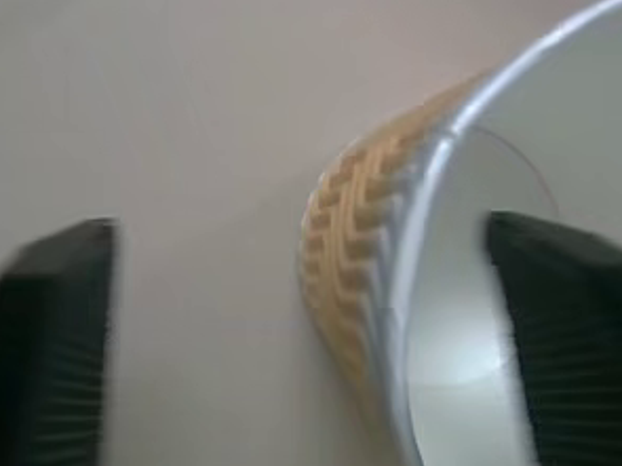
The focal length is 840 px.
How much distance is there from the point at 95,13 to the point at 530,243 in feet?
0.341

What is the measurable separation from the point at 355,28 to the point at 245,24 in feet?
0.078

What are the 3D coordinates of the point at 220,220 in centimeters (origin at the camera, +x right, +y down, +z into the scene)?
(-1.9, -0.2, 17.1)

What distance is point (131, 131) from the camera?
0.544 ft

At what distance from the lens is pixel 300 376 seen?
17.5 centimetres

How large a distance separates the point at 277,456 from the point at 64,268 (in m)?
0.100

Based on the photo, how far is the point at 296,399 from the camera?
0.572 ft

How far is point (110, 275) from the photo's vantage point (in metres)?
0.102

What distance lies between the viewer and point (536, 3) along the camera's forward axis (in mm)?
188

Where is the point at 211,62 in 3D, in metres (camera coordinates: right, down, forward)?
(-0.020, -0.035, 0.169)

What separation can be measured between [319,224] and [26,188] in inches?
2.30

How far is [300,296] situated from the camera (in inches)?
6.90

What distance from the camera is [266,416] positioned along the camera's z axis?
173 mm

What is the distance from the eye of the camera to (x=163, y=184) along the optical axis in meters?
0.168

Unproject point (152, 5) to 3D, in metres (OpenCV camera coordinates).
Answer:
(-0.032, -0.046, 0.165)

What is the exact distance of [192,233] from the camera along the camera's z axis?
0.170 m
